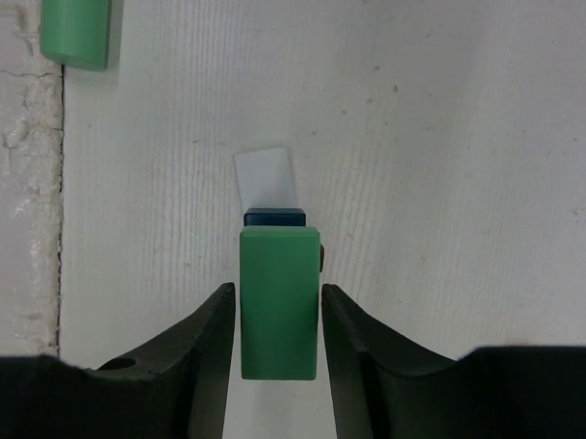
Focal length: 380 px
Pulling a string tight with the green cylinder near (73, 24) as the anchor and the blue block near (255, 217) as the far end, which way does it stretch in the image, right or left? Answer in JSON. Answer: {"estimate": "right"}
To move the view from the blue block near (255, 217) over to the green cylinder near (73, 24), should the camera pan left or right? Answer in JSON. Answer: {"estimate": "left"}
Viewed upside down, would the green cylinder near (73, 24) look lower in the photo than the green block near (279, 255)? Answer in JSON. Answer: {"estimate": "yes"}
